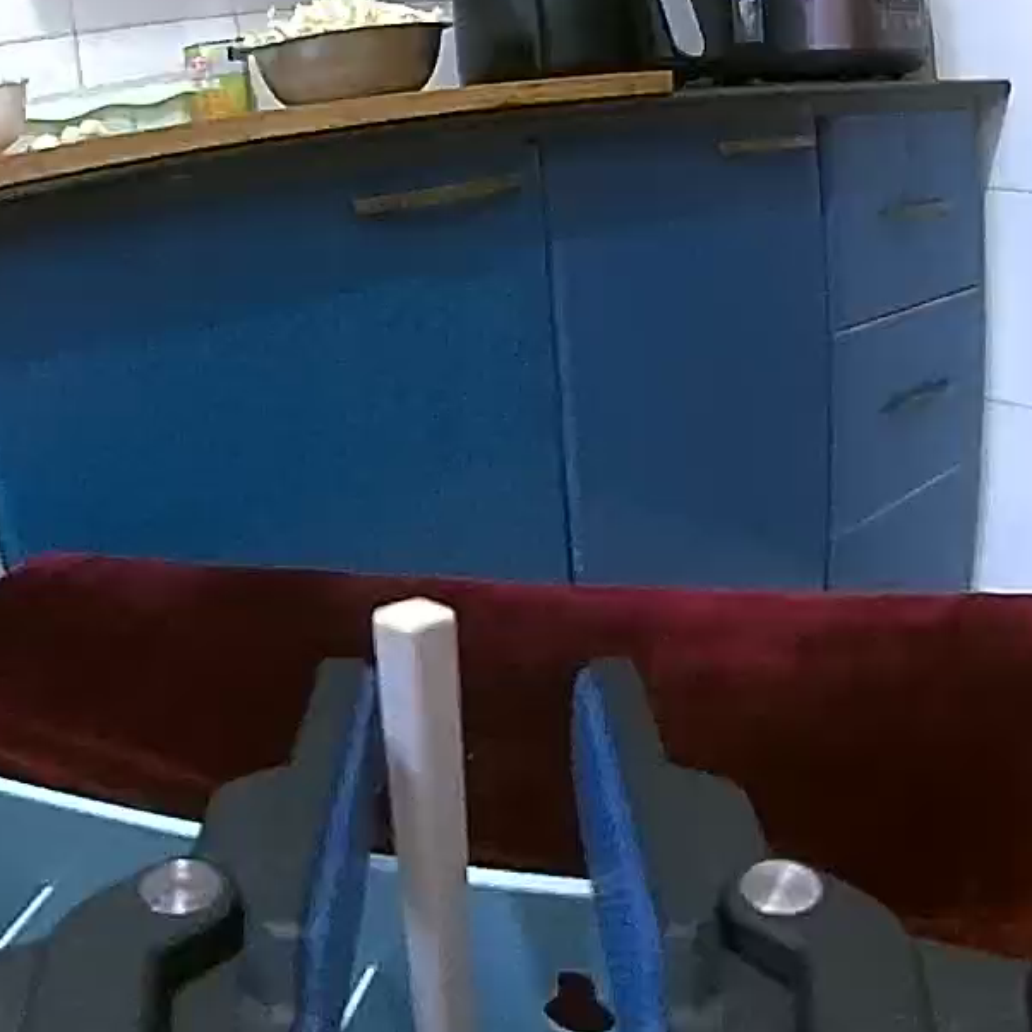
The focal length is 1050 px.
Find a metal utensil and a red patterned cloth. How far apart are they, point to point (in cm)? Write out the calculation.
Metal utensil: pixel (384, 57), depth ≈ 93.3 cm
Red patterned cloth: pixel (1024, 770), depth ≈ 26.9 cm
Difference in the image plane ≈ 50.5 cm
Depth difference = 93.3 - 26.9 = 66.4 cm
Straight-line distance = √(difference in the image plane² + depth difference²) = √(50.5² + 66.4²) = 83.4 cm
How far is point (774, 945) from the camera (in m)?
0.073
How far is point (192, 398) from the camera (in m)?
0.683
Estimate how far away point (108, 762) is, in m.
0.335
